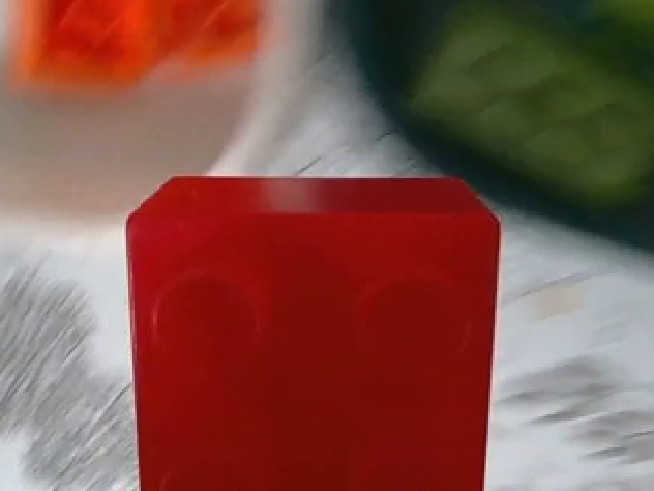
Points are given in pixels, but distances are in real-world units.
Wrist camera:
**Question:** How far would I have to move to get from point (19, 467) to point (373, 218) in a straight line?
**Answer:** about 219 millimeters

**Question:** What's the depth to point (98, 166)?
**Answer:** about 243 millimeters

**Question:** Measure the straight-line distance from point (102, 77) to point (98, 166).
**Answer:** about 28 millimeters

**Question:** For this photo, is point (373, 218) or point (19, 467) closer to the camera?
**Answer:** point (373, 218)

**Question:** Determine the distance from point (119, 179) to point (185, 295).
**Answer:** about 183 millimeters

